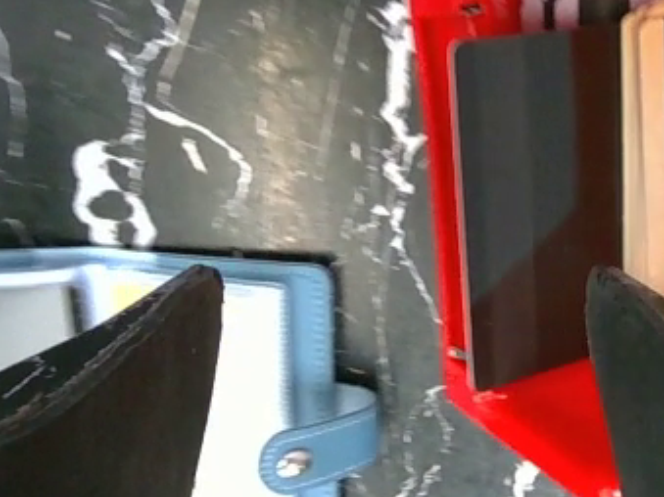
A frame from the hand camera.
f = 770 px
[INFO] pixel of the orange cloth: Not in the image
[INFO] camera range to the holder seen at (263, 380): 24.3 cm
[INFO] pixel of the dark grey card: (537, 204)
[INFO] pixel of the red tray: (435, 108)
